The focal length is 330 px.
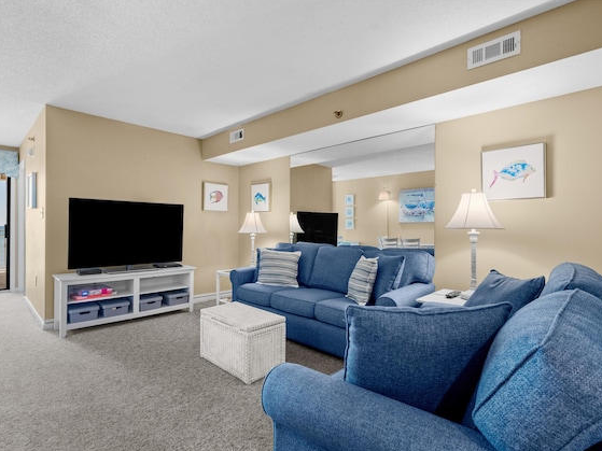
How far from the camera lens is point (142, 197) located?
4.54 meters

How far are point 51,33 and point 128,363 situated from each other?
2645mm

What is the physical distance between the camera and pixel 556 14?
2.17m

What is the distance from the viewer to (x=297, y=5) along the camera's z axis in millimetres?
2127

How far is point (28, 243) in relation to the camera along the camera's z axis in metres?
4.63

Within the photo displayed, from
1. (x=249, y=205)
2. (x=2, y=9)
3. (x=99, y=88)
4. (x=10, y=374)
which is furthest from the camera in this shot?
(x=249, y=205)

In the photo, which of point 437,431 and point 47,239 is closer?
point 437,431

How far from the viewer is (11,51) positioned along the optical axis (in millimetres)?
2577

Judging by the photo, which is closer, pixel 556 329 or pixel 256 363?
pixel 556 329

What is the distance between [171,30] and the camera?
2.36 meters

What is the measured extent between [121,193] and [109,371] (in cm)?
248

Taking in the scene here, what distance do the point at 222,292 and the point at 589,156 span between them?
4.73 meters

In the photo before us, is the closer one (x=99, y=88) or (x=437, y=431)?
(x=437, y=431)

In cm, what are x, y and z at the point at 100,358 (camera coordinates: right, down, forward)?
(-180, 120, 292)

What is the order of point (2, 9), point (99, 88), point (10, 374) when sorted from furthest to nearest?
point (99, 88), point (10, 374), point (2, 9)

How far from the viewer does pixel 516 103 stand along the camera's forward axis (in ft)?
9.35

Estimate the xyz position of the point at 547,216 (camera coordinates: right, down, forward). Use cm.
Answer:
(197, -7, 276)

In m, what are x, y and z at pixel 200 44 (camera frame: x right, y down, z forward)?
(-0.77, -1.39, 2.54)

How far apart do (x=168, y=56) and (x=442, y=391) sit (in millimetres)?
2948

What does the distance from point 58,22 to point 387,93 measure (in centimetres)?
255

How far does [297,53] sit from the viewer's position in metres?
2.69

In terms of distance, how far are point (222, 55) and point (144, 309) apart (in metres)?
3.11

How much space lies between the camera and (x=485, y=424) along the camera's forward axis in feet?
2.49
